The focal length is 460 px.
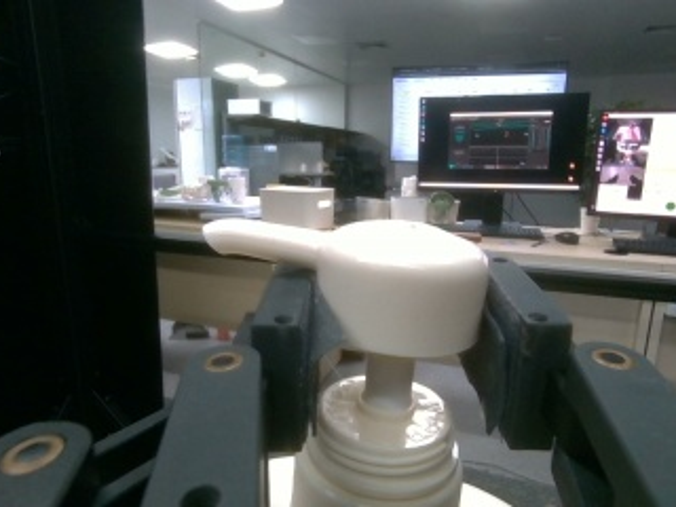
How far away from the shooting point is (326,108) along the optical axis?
4333 millimetres

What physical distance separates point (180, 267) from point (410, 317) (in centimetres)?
187.1

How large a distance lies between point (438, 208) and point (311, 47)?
9.849 ft

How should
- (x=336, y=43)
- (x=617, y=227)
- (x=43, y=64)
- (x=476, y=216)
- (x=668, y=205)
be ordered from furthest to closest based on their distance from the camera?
(x=336, y=43)
(x=476, y=216)
(x=617, y=227)
(x=668, y=205)
(x=43, y=64)

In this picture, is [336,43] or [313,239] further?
[336,43]

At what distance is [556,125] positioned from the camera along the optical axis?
1640 mm

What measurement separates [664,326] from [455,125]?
0.966m

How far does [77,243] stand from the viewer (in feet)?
4.344

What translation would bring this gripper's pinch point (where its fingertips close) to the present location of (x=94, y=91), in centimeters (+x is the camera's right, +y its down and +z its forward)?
(-67.1, -44.6, 113.7)

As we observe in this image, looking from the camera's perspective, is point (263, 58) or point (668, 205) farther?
point (263, 58)

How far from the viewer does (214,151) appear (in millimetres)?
3906

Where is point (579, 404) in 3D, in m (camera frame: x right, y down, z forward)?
(0.035, 0.022, 0.066)

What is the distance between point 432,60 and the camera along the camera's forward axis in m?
3.971

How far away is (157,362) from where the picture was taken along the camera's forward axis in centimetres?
135.9

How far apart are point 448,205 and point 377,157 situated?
2.448 meters

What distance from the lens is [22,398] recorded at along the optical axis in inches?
52.50

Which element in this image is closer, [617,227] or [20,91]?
[20,91]

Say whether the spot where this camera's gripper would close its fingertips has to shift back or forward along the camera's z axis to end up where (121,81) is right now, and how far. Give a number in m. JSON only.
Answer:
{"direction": "forward", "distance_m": 1.111}

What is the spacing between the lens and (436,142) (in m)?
1.774

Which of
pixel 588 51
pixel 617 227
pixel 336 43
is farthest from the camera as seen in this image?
pixel 336 43

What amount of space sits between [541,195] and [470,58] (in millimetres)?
2508

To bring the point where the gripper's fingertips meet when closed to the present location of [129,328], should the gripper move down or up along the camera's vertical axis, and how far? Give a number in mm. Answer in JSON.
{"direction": "down", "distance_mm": 211}

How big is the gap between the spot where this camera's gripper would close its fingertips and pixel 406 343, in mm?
30

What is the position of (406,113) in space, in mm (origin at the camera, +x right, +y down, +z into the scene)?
(580, -1182, 3843)

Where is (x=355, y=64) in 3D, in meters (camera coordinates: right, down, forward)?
(0.166, -1.713, 4.147)

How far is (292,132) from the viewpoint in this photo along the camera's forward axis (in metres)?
4.457
